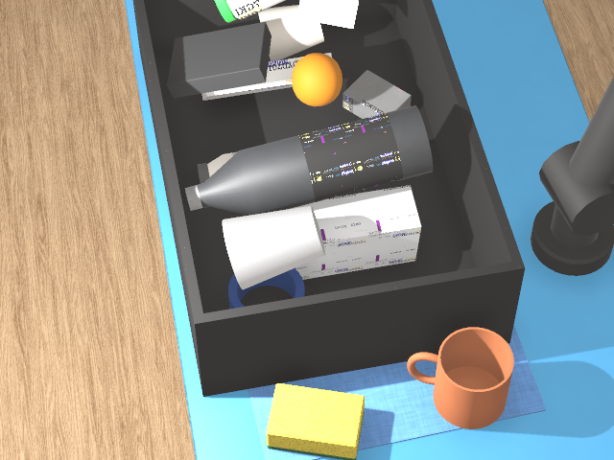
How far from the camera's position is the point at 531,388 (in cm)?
190.5

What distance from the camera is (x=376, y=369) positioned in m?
1.922

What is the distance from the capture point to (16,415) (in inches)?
101.86

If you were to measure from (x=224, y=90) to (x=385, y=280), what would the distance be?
35.4 centimetres

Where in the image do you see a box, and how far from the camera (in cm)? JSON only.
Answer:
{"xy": [365, 231], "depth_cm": 193.1}

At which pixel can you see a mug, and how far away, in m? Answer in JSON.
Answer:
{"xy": [470, 369], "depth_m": 1.917}

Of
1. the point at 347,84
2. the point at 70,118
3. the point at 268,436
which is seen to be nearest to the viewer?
the point at 268,436

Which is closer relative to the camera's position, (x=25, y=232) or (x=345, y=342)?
(x=345, y=342)

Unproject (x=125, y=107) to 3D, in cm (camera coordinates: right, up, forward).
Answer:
(-36.1, 24.3, 299.7)

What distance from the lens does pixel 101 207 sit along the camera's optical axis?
285.1cm

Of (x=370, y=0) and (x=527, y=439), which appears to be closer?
(x=527, y=439)

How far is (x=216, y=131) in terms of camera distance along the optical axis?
2151 millimetres

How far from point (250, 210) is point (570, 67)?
1.340m

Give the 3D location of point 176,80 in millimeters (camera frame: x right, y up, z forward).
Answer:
(-178, 203, 2052)

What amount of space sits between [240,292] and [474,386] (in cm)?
32.6

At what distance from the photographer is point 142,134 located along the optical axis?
2956 mm

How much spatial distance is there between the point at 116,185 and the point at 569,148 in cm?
118.3

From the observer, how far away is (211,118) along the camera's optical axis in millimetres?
2166

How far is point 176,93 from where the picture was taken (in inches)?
81.32
